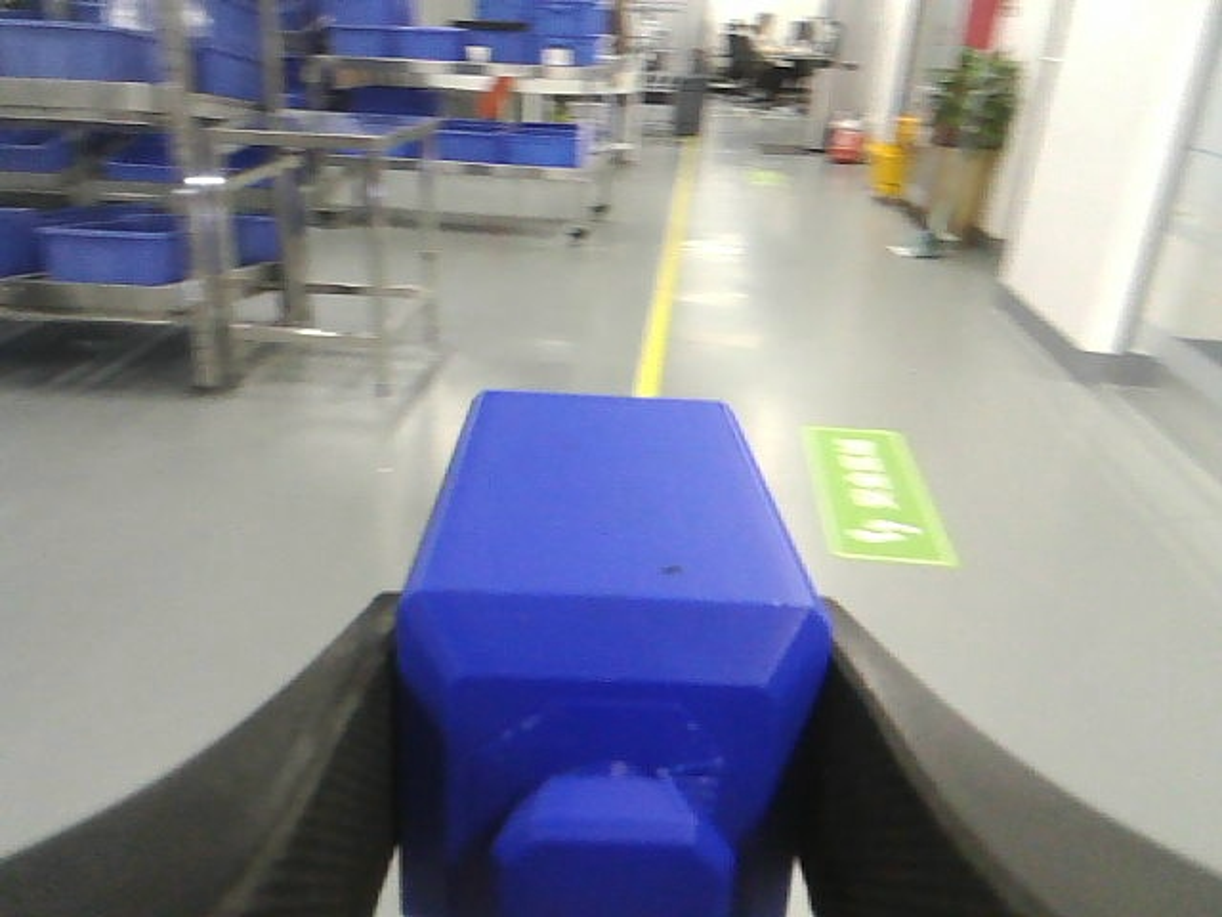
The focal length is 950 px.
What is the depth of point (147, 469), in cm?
240.0
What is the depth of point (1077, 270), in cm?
330.9
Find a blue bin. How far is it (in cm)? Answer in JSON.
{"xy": [613, 635], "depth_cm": 10.3}
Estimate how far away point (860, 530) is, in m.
2.239
